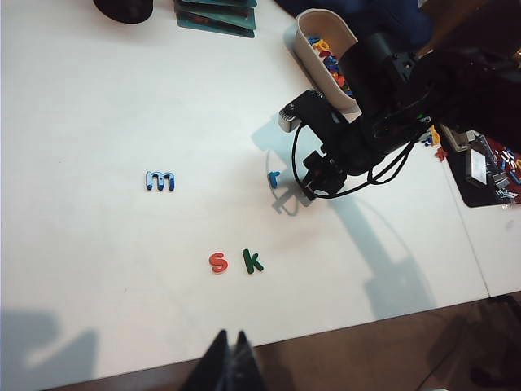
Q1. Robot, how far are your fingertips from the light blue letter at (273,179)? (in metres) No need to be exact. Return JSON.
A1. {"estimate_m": 0.45}

